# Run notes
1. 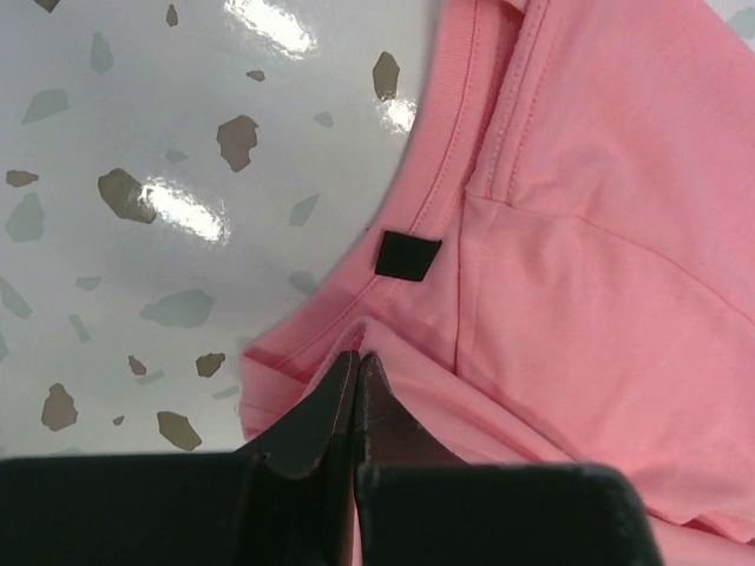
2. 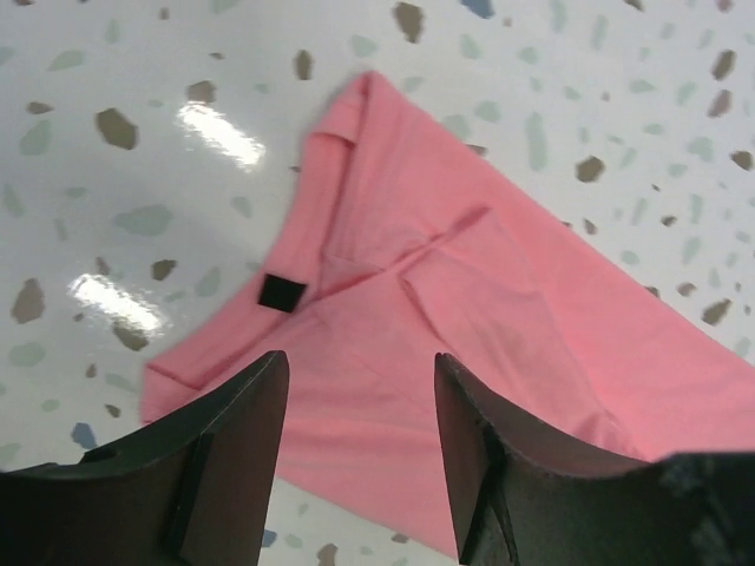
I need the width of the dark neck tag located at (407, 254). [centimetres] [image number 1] approximately 1.8 centimeters
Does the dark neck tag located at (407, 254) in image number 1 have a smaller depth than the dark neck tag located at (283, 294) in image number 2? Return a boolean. true
